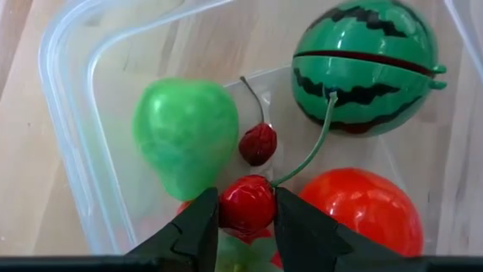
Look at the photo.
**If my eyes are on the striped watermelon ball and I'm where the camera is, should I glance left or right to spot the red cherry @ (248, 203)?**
left

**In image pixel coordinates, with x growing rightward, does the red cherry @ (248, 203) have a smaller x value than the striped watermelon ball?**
yes

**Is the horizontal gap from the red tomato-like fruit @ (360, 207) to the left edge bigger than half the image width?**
yes

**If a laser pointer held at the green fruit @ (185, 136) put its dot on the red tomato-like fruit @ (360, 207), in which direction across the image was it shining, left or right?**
right

